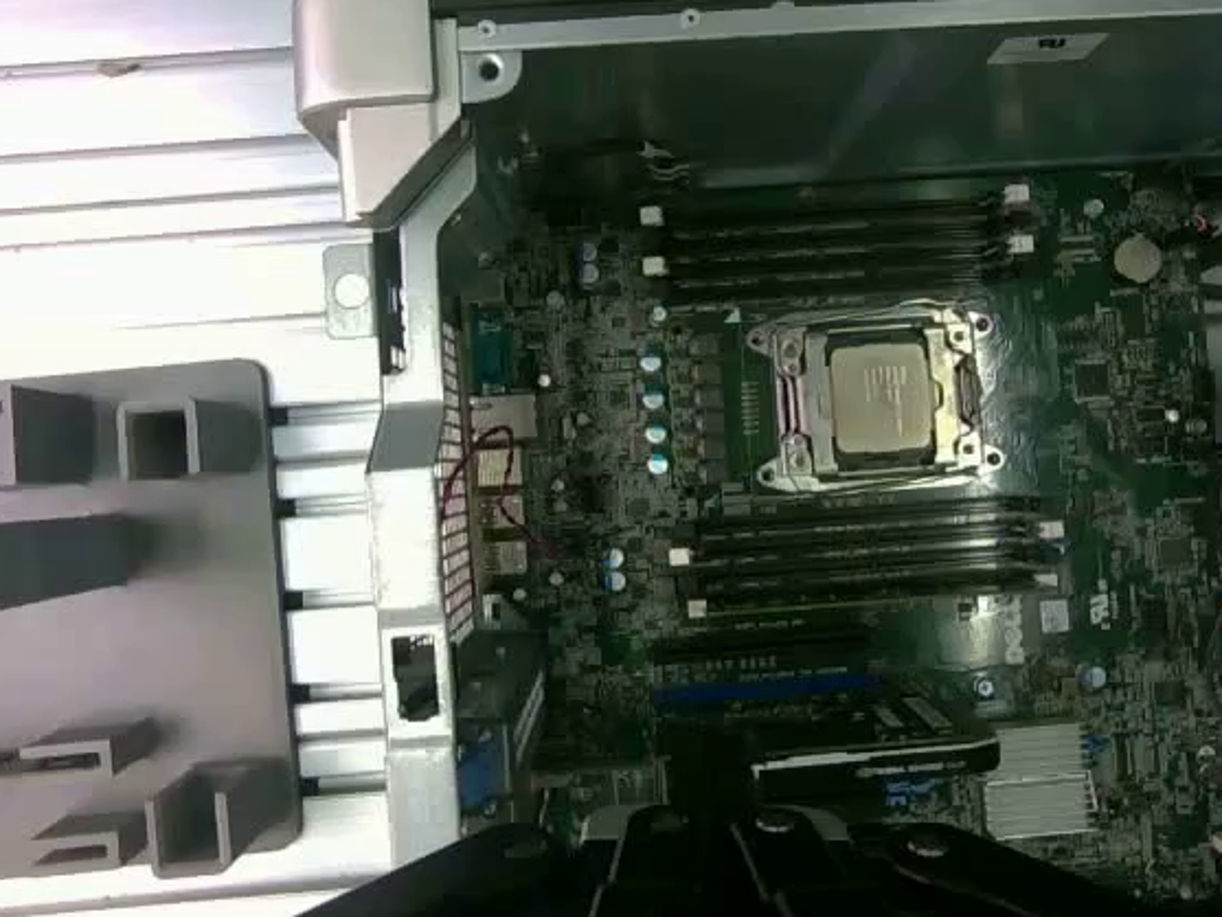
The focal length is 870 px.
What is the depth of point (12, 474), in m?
0.32
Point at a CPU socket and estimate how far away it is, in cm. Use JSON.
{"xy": [876, 387], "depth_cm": 35.2}
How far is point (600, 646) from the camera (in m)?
0.35
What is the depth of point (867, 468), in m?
0.35
